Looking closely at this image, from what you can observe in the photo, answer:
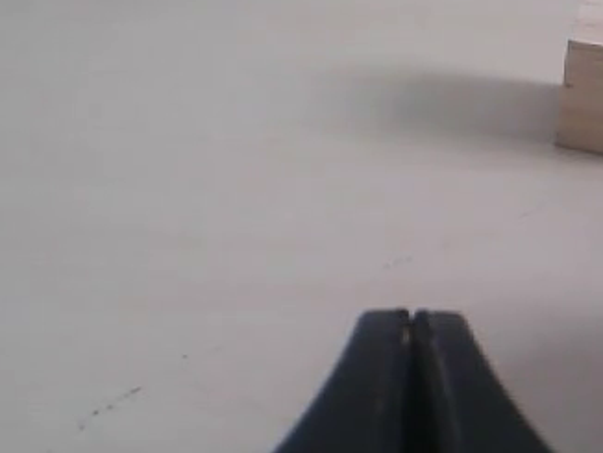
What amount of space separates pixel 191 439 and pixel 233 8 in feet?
1.046

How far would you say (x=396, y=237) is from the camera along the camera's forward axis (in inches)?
15.58

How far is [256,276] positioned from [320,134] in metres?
0.103

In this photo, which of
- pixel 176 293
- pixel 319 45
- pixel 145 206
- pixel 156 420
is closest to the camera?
pixel 156 420

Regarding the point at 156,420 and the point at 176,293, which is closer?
the point at 156,420

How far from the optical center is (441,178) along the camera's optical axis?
0.423m

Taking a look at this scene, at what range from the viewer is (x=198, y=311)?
1.222ft

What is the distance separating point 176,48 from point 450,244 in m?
0.226

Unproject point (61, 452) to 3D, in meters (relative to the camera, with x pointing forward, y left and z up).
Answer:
(0.328, 0.079, -0.074)

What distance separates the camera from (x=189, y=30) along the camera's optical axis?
54.8cm

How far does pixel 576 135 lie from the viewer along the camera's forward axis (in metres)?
0.427

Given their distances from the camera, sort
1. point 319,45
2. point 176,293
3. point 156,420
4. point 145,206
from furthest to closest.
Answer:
1. point 319,45
2. point 145,206
3. point 176,293
4. point 156,420

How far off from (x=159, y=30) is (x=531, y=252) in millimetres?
279

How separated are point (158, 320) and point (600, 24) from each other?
23.7cm

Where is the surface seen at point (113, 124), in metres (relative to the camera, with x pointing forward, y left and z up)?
(0.476, 0.095, 0.052)

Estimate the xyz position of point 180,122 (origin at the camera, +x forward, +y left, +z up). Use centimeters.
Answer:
(47.4, 6.2, 5.3)

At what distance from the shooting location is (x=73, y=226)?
0.418m

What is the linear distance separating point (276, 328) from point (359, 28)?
0.242 m

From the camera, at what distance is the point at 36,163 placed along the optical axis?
45.5cm

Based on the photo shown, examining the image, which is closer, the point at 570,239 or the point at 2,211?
the point at 570,239

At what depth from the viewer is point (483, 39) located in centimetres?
52.3

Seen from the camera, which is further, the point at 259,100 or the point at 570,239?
the point at 259,100

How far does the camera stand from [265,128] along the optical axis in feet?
1.525
